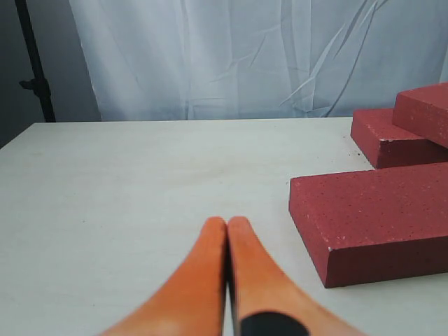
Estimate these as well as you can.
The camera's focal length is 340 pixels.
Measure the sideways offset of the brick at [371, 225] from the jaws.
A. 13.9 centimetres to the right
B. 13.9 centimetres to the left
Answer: A
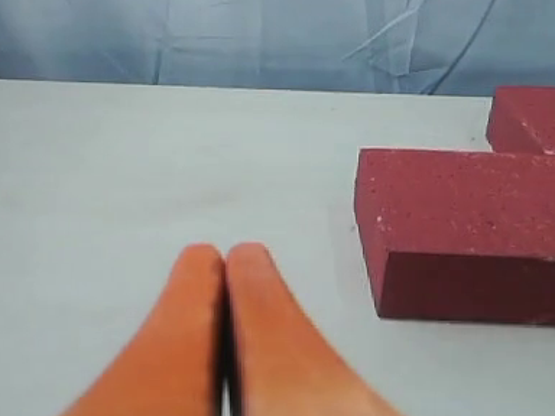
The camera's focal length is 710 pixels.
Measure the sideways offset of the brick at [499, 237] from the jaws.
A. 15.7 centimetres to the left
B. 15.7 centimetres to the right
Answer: B
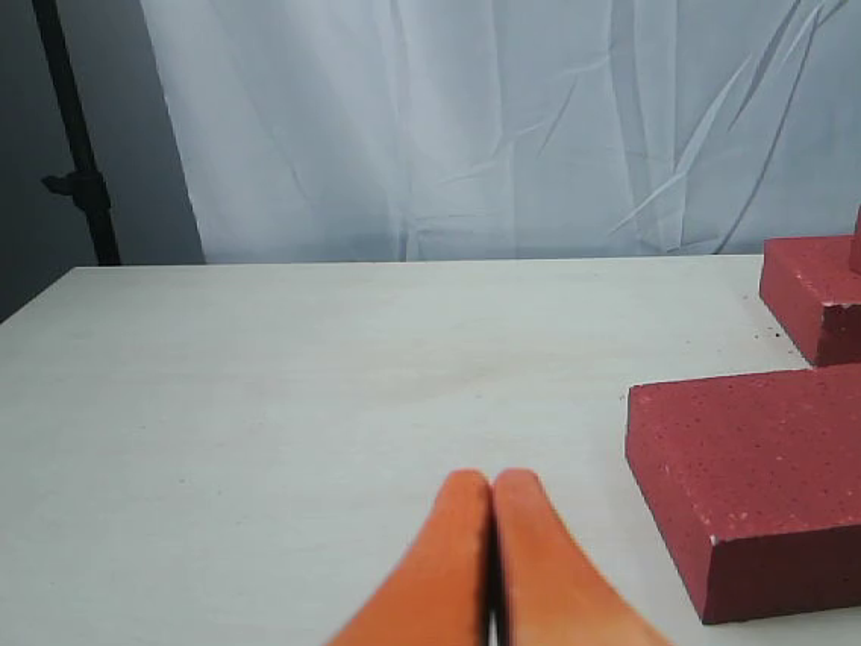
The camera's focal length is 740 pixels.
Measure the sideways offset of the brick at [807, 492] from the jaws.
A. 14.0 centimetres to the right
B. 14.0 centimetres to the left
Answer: A
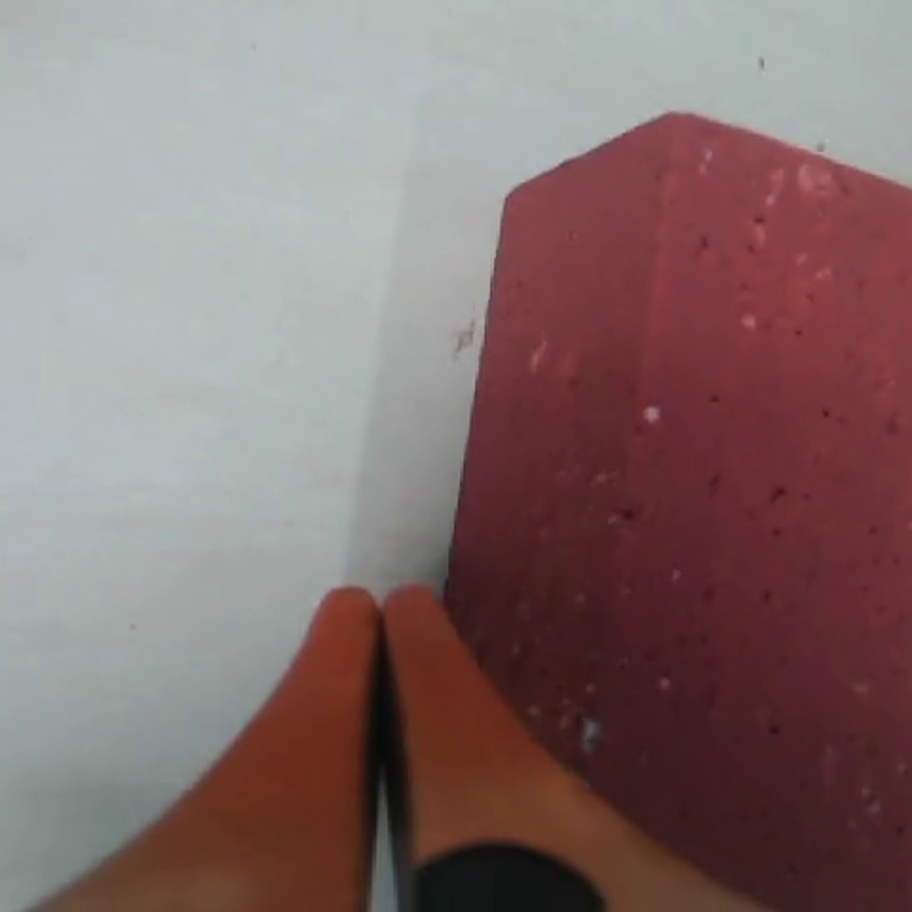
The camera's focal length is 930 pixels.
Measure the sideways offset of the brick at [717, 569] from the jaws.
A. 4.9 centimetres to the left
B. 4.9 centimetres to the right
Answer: B
